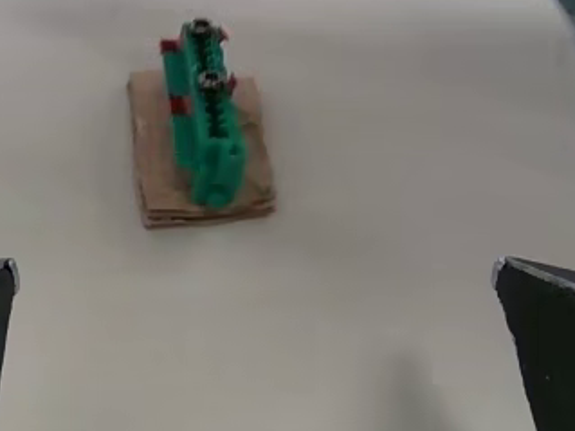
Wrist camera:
Depth estimate for the surface at x=197, y=422, please. In centimetres, please. Roughly is fine. Use a full sentence. The camera is separated from the surface at x=197, y=422 by 11 centimetres.
What's the camera depth reading for the surface at x=208, y=247 (centimetres)? Roughly is fine. Use a full sentence. The camera is separated from the surface at x=208, y=247 by 14 centimetres.
The surface at x=190, y=215 — depth (centimetres)? Roughly is fine. Use a full sentence. The surface at x=190, y=215 sits 14 centimetres from the camera.
What's the distance to the surface at x=565, y=424 from the camera position (centimetres)? Roughly is fine. Use a full sentence. From where the picture was taken, the surface at x=565, y=424 is about 9 centimetres away.
What's the distance from my viewpoint to the surface at x=246, y=422 (centimetres)? Roughly is fine. Use a full sentence. The surface at x=246, y=422 has a depth from the camera of 11 centimetres.
